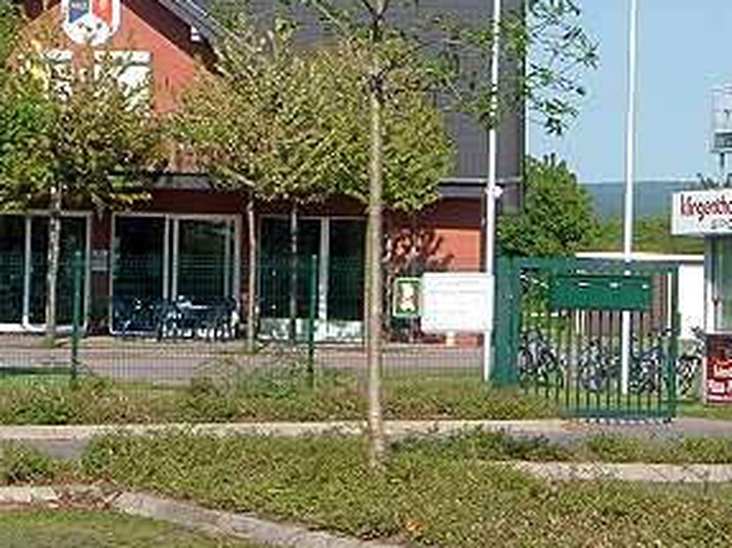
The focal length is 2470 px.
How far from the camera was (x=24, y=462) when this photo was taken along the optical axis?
19.7 m

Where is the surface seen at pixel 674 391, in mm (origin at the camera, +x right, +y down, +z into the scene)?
(3873, 1471, 31042)

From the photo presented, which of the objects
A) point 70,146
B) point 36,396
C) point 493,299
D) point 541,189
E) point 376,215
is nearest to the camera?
point 376,215

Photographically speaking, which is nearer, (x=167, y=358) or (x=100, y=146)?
(x=167, y=358)

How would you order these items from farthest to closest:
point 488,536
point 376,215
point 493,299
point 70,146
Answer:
point 70,146 → point 493,299 → point 376,215 → point 488,536

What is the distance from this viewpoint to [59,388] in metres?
27.6

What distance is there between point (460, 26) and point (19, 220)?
32925 millimetres

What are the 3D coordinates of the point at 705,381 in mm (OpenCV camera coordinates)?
(4854, 1531, 35386)

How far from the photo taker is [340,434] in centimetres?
2208

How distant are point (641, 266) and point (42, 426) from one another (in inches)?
398

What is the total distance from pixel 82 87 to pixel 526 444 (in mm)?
26002

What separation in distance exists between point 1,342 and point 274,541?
1006 inches

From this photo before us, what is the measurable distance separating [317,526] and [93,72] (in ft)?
107

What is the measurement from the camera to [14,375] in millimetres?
31404

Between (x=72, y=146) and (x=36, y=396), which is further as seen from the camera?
(x=72, y=146)

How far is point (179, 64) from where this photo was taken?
168 feet

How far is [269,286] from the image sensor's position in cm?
3772

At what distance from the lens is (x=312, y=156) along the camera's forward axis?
47.1 meters

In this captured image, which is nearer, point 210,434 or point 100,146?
point 210,434

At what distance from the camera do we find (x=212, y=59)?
166 feet

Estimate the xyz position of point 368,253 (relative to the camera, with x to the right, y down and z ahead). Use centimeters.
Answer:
(2, -15, 1869)

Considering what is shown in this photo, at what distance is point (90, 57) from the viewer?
4824cm

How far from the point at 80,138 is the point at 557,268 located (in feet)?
58.7
